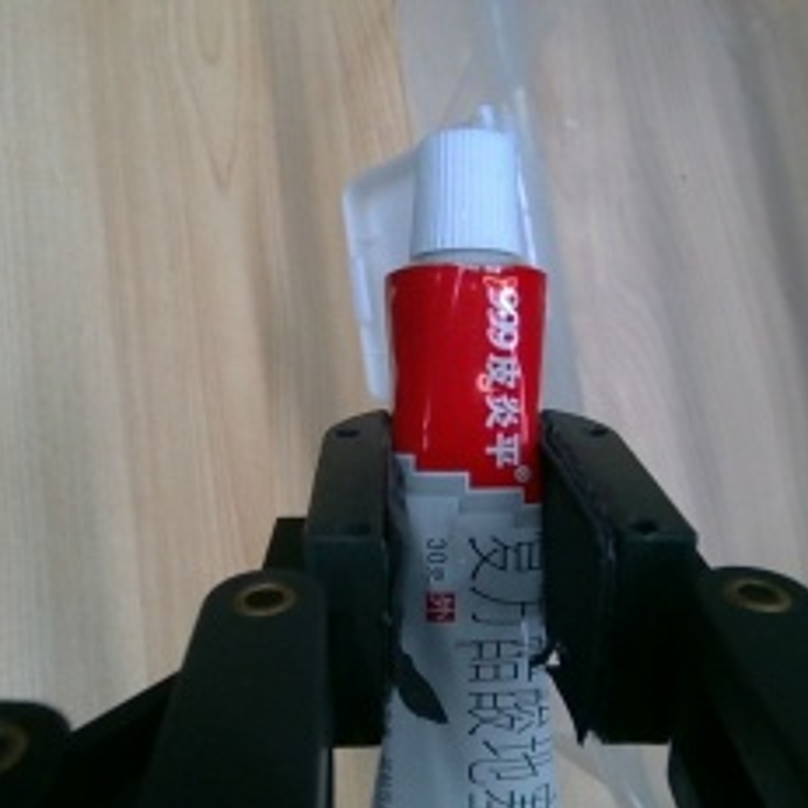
If the image were displayed upside down on a monitor, which of the red-and-white ointment tube or the white cap located at (466, 166) would a viewer see further down the screen?
the white cap
If your eyes travel down the frame, which of the red-and-white ointment tube or the white cap located at (466, 166) is the final one they meet?
the red-and-white ointment tube
